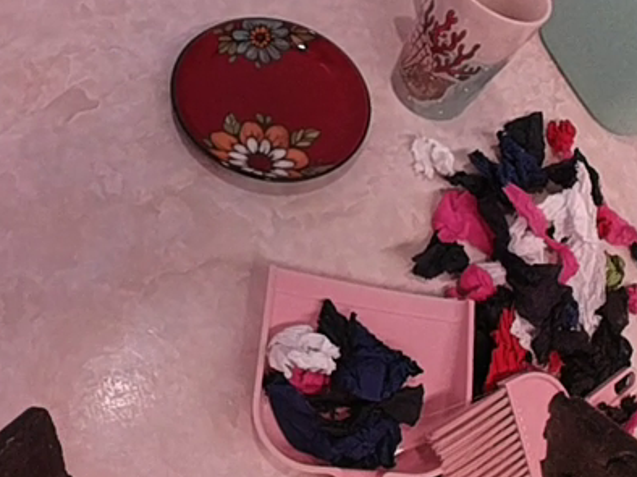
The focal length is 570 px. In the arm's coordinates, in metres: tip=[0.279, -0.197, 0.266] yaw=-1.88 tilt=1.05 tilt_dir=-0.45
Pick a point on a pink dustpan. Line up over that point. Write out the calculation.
Pink dustpan: pixel (427, 327)
Spot straight below the gripper: (203, 475)
Gap right in the image ≈ 0.144 m
Gap up in the image ≈ 0.096 m
Image right, in the arm's axes = (cos(yaw), sin(yaw)) = (cos(-1.88), sin(-1.88)) = (-0.304, -0.953)
Image up, in the arm's axes = (-sin(yaw), cos(yaw)) = (0.953, -0.304)
Move = gap right × image right + gap up × image up = 0.144 × (-0.304, -0.953) + 0.096 × (0.953, -0.304) = (0.048, -0.166) m
Target = tip + move = (0.279, -0.197) + (0.048, -0.166) = (0.327, -0.363) m
Distance to move = √(0.048² + (-0.166)²) = 0.173 m
Lined up before moving (within 0.02 m)? 0.173 ≥ 0.02, so no
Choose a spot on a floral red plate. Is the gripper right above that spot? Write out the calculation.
Floral red plate: pixel (269, 97)
Spot straight below the gripper: (203, 475)
Gap right in the image ≈ 0.036 m
Gap up in the image ≈ 0.282 m
Image right, in the arm's axes = (cos(yaw), sin(yaw)) = (cos(-1.88), sin(-1.88)) = (-0.304, -0.953)
Image up, in the arm's axes = (-sin(yaw), cos(yaw)) = (0.953, -0.304)
Move = gap right × image right + gap up × image up = 0.036 × (-0.304, -0.953) + 0.282 × (0.953, -0.304) = (0.258, -0.120) m
Target = tip + move = (0.279, -0.197) + (0.258, -0.120) = (0.537, -0.317) m
Distance to move = √(0.258² + (-0.120)²) = 0.285 m
Lined up (within 0.02 m)? 0.285 ≥ 0.02, so no
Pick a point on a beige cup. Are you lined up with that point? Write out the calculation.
Beige cup: pixel (459, 4)
Spot straight below the gripper: (203, 475)
Gap right in the image ≈ 0.149 m
Gap up in the image ≈ 0.292 m
Image right, in the arm's axes = (cos(yaw), sin(yaw)) = (cos(-1.88), sin(-1.88)) = (-0.304, -0.953)
Image up, in the arm's axes = (-sin(yaw), cos(yaw)) = (0.953, -0.304)
Move = gap right × image right + gap up × image up = 0.149 × (-0.304, -0.953) + 0.292 × (0.953, -0.304) = (0.233, -0.231) m
Target = tip + move = (0.279, -0.197) + (0.233, -0.231) = (0.512, -0.428) m
Distance to move = √(0.233² + (-0.231)²) = 0.328 m
Lined up (within 0.02 m)? 0.328 ≥ 0.02, so no
